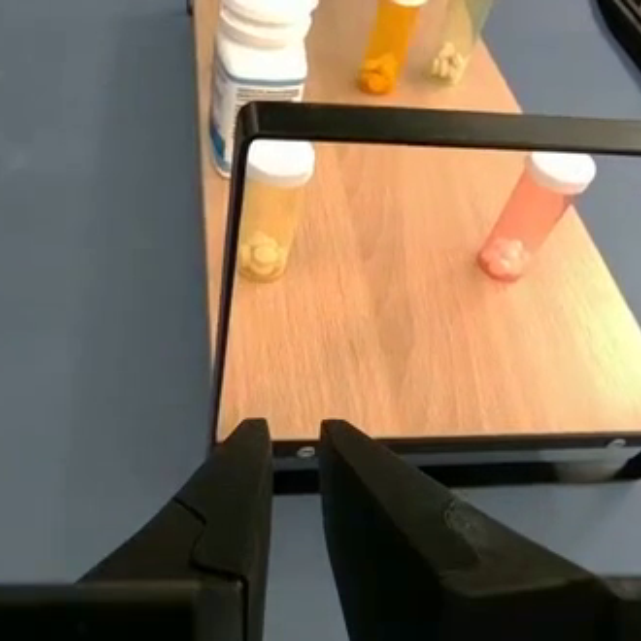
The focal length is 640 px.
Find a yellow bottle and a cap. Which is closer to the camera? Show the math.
Yellow bottle: at (389, 39), depth ≈ 35.4 cm
Cap: at (566, 171), depth ≈ 24.6 cm
Comparison: 24.6 < 35.4
Closer to the camera: cap
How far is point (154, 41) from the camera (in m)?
0.466
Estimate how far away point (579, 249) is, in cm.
31.3
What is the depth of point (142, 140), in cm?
39.7
